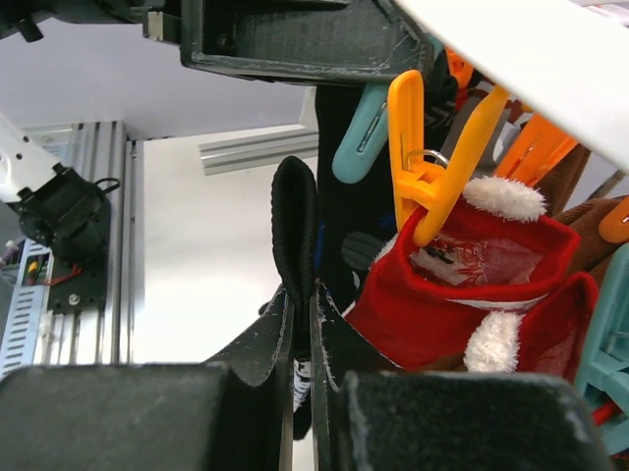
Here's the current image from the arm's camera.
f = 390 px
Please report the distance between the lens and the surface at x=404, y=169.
around 130 millimeters
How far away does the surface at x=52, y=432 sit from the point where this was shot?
around 30 millimeters
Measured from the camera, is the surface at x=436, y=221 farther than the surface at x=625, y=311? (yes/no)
yes
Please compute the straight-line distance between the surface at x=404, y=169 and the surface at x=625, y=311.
around 72 millimeters
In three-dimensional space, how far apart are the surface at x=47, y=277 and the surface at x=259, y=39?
around 538 millimeters
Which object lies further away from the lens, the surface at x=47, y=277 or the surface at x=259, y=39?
the surface at x=47, y=277
